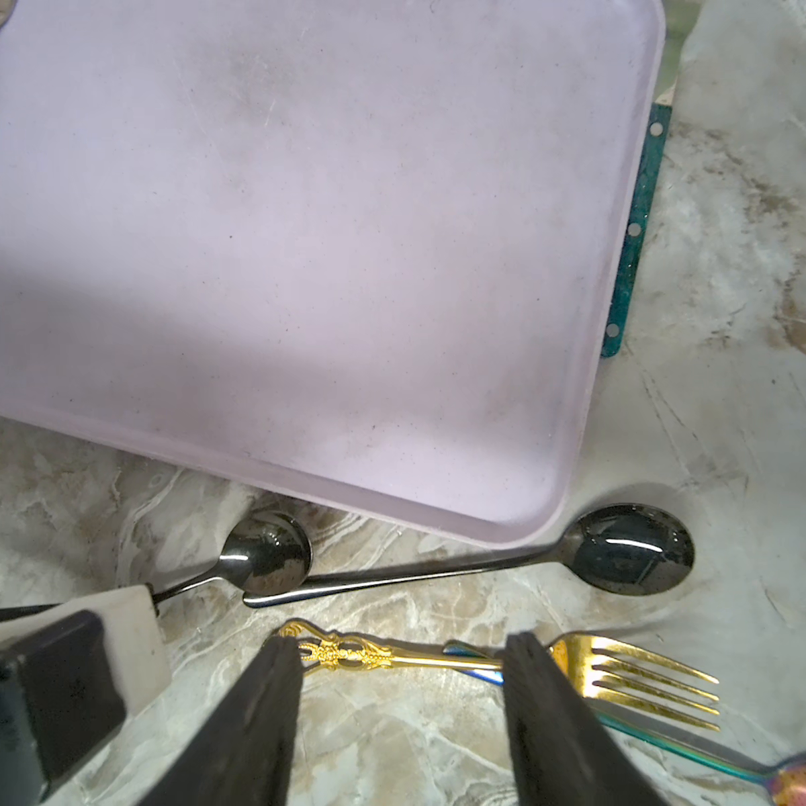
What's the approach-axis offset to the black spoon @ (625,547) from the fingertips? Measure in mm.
Projected onto the approach axis, the distance from the fingertips to the black spoon @ (625,547) comes to 92 mm.

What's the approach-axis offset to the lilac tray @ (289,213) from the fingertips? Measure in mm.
Projected onto the approach axis, the distance from the fingertips to the lilac tray @ (289,213) comes to 187 mm.

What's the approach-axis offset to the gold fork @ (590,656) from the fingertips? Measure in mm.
Projected onto the approach axis, the distance from the fingertips to the gold fork @ (590,656) comes to 80 mm.

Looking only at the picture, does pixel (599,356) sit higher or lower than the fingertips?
In the picture, pixel (599,356) appears higher than the fingertips.

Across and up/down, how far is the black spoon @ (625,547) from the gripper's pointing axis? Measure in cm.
In the tool frame, pointing the fingers straight at the black spoon @ (625,547) calls for a shift of 9.7 cm to the right and 5.6 cm down.

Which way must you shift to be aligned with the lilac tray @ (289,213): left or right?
The side of the gripper that the lilac tray @ (289,213) is on is the left.

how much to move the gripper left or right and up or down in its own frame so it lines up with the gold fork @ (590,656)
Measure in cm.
In the gripper's own frame, pointing the fingers straight at the gold fork @ (590,656) calls for a shift of 8.7 cm to the right and 10.9 cm down.

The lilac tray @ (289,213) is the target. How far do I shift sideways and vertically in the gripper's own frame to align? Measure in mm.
The sideways and vertical offset from the gripper's axis to the lilac tray @ (289,213) is 62 mm to the left and 64 mm up.

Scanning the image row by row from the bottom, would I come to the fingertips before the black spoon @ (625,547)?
Yes.

